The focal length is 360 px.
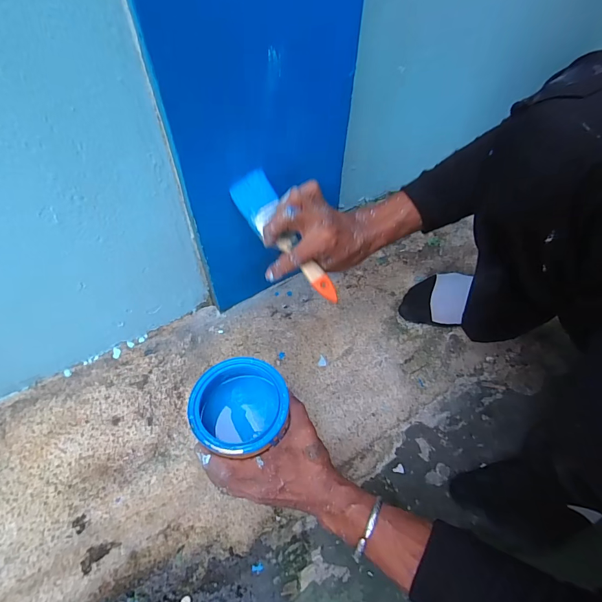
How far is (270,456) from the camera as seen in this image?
0.396 meters

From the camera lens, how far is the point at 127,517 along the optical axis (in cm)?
44.7

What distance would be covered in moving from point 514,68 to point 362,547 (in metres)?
1.013

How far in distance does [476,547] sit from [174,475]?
356mm

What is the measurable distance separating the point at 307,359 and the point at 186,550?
292mm

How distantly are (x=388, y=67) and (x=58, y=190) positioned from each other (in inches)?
29.10

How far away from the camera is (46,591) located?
0.407 meters

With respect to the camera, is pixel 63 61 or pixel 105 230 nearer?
pixel 63 61

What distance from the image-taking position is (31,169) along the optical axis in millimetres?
345

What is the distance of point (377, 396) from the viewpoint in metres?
0.552

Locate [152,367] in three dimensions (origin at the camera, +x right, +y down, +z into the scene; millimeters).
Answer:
(-233, 105, 570)

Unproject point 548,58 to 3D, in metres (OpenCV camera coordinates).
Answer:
(0.562, -0.550, 0.824)

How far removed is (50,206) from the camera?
0.377 metres

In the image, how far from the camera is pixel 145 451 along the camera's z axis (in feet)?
1.623

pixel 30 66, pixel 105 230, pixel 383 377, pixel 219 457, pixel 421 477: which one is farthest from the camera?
pixel 383 377

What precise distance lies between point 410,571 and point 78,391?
1.648 ft

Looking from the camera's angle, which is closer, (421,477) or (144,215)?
(144,215)

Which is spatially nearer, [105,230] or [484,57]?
[105,230]

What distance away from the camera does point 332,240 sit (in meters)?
0.419

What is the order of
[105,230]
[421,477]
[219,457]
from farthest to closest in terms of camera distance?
[421,477] > [105,230] > [219,457]

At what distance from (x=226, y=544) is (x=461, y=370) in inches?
16.70

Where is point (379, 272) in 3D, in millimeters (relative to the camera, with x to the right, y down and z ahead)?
(147, -53, 683)

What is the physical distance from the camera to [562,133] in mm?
221
